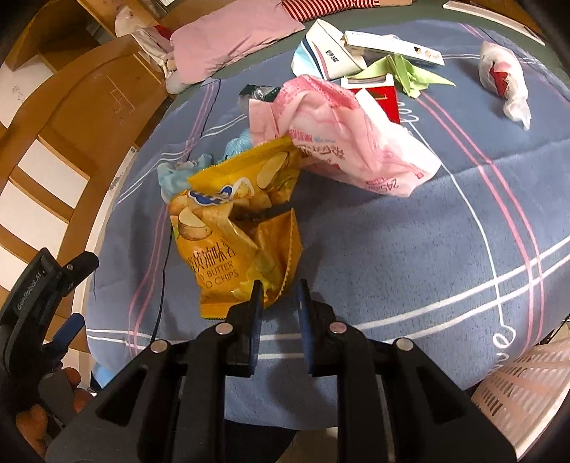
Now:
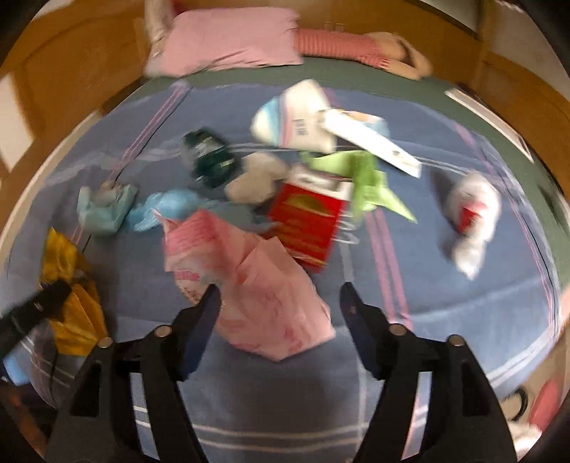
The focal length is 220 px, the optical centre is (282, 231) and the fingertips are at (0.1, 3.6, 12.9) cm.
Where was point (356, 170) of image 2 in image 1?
[393, 66]
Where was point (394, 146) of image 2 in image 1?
[414, 44]
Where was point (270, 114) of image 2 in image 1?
[304, 55]
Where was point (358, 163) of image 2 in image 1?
[392, 60]
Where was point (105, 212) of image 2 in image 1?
[189, 172]
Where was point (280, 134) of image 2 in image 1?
[319, 67]
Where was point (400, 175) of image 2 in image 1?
[431, 69]
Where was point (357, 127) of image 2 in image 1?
[378, 39]
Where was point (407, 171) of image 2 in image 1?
[434, 62]
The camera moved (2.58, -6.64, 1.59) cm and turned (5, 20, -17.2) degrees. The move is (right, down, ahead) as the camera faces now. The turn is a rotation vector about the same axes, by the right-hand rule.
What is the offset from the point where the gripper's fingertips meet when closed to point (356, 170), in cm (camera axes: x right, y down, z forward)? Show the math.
Match in image 1: (393, 66)
Lens distortion: too large to triangulate
Depth: about 19.9 cm
Right of the camera: about 7.2 cm
Down from the camera: about -5.9 cm
From the fingertips = (right, down, depth) - fingertips = (7.2, -5.9, 19.9) - (0.1, 3.6, 12.9) = (7.1, -9.5, 7.0) cm
If I closed now, would that point be between the fingertips? no
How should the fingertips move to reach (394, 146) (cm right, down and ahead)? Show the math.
Match in image 1: (414, 44)
Lens distortion: too large to triangulate
Depth: about 21.3 cm
Right of the camera: about 12.7 cm
Down from the camera: about -9.7 cm
From the fingertips = (right, down, depth) - fingertips = (12.7, -9.7, 21.3) - (0.1, 3.6, 12.9) = (12.6, -13.3, 8.4) cm
If I closed now, would that point be between the fingertips? no
